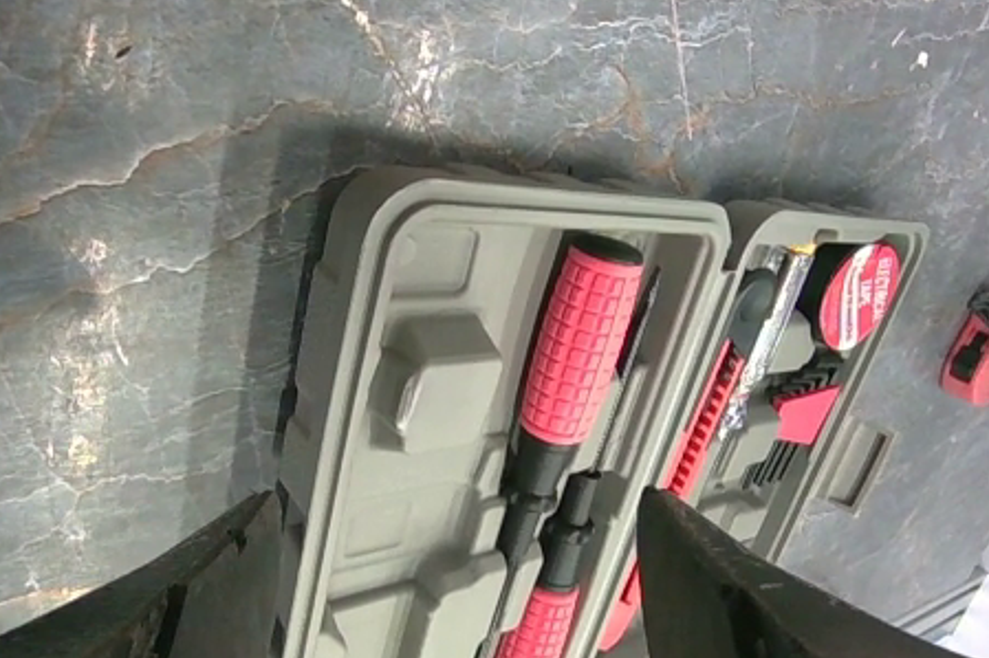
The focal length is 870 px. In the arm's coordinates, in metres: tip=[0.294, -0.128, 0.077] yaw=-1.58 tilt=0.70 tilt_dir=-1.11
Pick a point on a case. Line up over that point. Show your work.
Case: pixel (413, 377)
Spot straight below the gripper: (322, 397)
Gap right in the picture ≈ 0.024 m
Gap up in the picture ≈ -0.005 m, ignoring height (the point only appears above the landing spot because of the viewpoint)
Picture right, in the arm's axes = (cos(yaw), sin(yaw)) = (cos(-1.58), sin(-1.58)) = (-0.009, -1.000)
Picture up, in the arm's axes = (-sin(yaw), cos(yaw)) = (1.000, -0.009)
Move = gap right × picture right + gap up × picture up = 0.024 × (-0.009, -1.000) + (-0.005) × (1.000, -0.009) = (-0.005, -0.024) m
Goal = tip + move = (0.294, -0.128) + (-0.005, -0.024) = (0.289, -0.152) m
Distance to move = √((-0.005)² + (-0.024)²) = 0.025 m
Lined up to begin with (within 0.02 m)? 0.025 ≥ 0.02, so no
